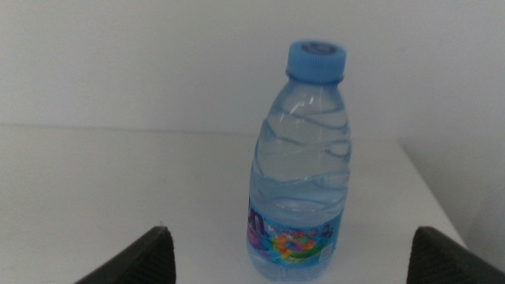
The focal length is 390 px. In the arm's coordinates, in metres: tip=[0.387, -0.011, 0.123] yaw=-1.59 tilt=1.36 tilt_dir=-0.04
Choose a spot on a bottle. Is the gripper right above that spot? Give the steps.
Bottle: at (301, 170)
Going straight down, the gripper lands: below the picture
Error right in the picture ≈ 0.016 m
Error up in the picture ≈ 0.104 m
Picture right, in the arm's axes = (cos(yaw), sin(yaw)) = (cos(-1.59), sin(-1.59)) = (-0.019, -1.000)
Picture up, in the arm's axes = (-sin(yaw), cos(yaw)) = (1.000, -0.019)
Move = error right × picture right + error up × picture up = 0.016 × (-0.019, -1.000) + 0.104 × (1.000, -0.019) = (0.104, -0.018) m
Goal = tip + move = (0.387, -0.011) + (0.104, -0.018) = (0.491, -0.029) m
Length of the move = √(0.104² + (-0.018)²) = 0.106 m
Lined up (within 0.02 m)? 0.106 ≥ 0.02, so no
